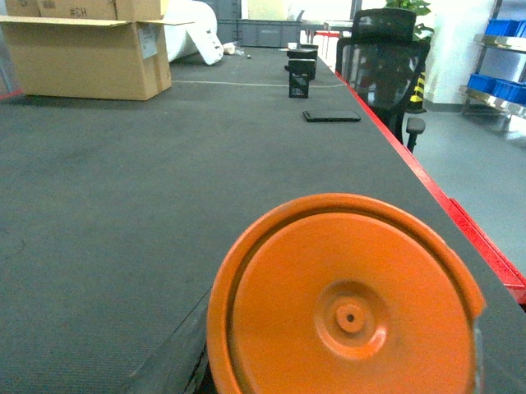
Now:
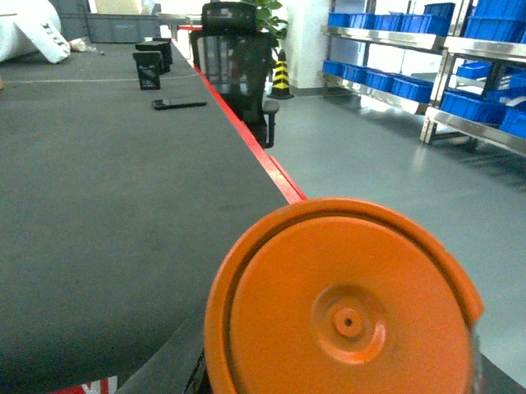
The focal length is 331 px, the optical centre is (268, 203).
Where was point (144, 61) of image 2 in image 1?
[297, 69]
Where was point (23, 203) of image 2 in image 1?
[193, 212]
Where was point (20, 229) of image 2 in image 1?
[192, 242]
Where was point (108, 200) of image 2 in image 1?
hidden
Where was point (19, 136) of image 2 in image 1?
[185, 136]
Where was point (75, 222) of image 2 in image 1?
hidden
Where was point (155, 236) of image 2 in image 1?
hidden
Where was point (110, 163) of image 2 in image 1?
[269, 178]
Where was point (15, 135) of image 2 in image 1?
[181, 135]
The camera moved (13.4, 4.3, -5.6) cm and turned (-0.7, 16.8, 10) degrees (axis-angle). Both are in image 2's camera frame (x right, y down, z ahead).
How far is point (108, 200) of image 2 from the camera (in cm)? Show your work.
In image 1: hidden, so can't triangulate
Depth by eye ~ 56.0 cm
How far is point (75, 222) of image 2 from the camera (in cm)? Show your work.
In image 1: hidden, so can't triangulate
Depth by eye ~ 50.2 cm
